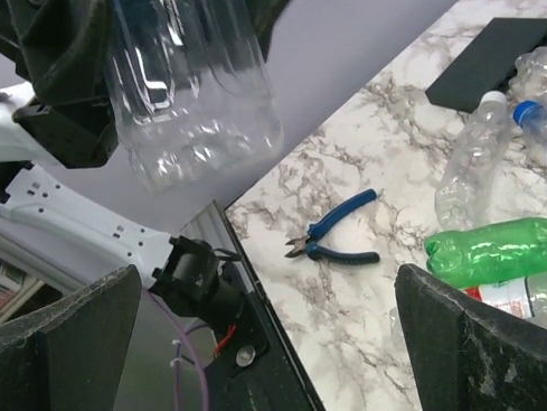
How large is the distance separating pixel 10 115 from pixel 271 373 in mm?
389

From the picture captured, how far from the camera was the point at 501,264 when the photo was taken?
388 mm

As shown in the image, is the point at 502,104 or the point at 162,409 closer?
the point at 502,104

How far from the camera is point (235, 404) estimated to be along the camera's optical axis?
0.533 m

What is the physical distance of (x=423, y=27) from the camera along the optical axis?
2.761 ft

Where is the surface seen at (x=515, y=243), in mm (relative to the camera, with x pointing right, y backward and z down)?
(218, -387, 34)

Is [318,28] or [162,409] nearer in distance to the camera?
[162,409]

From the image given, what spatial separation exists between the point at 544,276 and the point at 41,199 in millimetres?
512

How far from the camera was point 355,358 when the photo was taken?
474mm

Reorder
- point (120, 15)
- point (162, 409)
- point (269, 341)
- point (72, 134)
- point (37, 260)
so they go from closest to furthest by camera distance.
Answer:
point (120, 15), point (72, 134), point (269, 341), point (162, 409), point (37, 260)

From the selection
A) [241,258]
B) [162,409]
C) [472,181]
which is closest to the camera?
[472,181]

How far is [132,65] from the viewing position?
13.7cm

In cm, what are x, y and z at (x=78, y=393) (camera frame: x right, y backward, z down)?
(-4.7, -10.6, 4.6)

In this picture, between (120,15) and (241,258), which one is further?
(241,258)

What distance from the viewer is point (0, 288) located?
2252 millimetres

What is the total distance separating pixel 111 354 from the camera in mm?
125

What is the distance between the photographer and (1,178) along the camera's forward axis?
48.1 cm

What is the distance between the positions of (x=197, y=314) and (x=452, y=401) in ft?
1.669

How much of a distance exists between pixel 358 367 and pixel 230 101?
1.304 feet

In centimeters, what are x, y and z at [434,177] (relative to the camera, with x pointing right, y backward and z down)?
(20.9, -56.4, -3.6)

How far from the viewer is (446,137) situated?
596 mm

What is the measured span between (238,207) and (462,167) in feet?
1.405

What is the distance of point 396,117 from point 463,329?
640 millimetres
